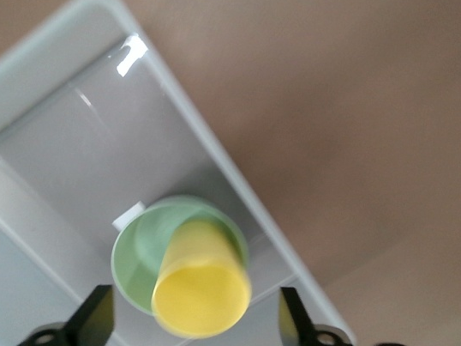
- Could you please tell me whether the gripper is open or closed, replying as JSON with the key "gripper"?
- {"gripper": "open"}
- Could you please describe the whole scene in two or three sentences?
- A yellow cup and a light green cup sit close together, with the yellow one overlapping the green one in view, in or above a pale grey bin. The bin rests on a plain brown surface, and two dark gripper fingers are visible at the bottom edge. The picture is slightly blurry.
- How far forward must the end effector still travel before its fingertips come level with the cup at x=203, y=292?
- around 9.3 centimeters
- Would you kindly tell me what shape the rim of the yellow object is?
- Its rim is round.
